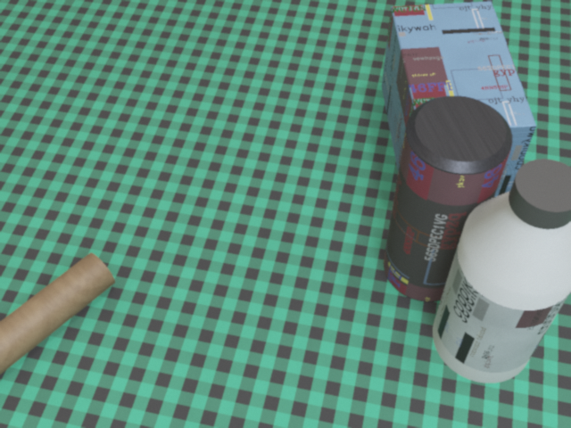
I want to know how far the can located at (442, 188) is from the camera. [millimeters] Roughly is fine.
356 millimeters
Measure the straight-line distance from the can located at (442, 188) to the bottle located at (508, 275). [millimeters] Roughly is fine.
54 millimeters
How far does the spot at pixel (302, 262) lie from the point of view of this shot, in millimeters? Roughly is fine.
469 millimeters
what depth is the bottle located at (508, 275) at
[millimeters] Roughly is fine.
333 millimeters
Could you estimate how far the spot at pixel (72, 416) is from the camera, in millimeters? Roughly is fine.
411 millimeters
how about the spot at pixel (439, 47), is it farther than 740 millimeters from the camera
No
